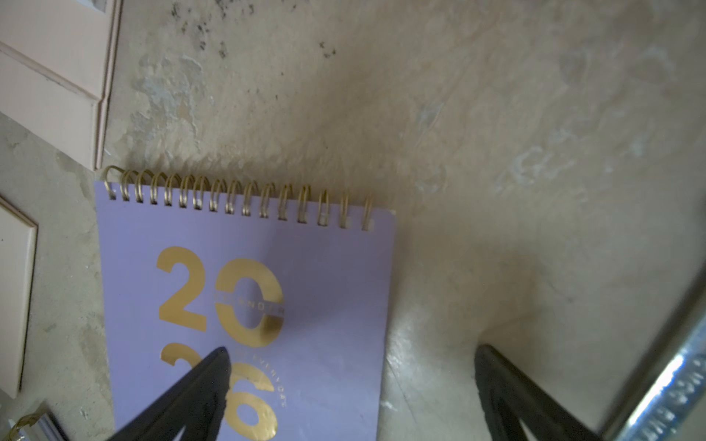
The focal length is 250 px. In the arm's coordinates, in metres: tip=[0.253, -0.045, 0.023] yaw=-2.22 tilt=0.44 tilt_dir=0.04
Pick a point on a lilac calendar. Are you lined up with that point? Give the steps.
Lilac calendar: pixel (258, 273)
Spot straight below the gripper: (360, 344)
Error right in the picture ≈ -0.047 m
Error up in the picture ≈ 0.026 m
Picture right, in the arm's axes = (cos(yaw), sin(yaw)) = (cos(-2.22), sin(-2.22)) = (-0.605, -0.797)
Picture up, in the arm's axes = (-sin(yaw), cos(yaw)) = (0.797, -0.605)
Move = error right × picture right + error up × picture up = -0.047 × (-0.605, -0.797) + 0.026 × (0.797, -0.605) = (0.049, 0.022) m
Target = tip + move = (0.253, -0.045) + (0.049, 0.022) = (0.302, -0.023) m
Distance to move = √(0.049² + 0.022²) = 0.054 m
Lined up (within 0.02 m)? 0.054 ≥ 0.02, so no
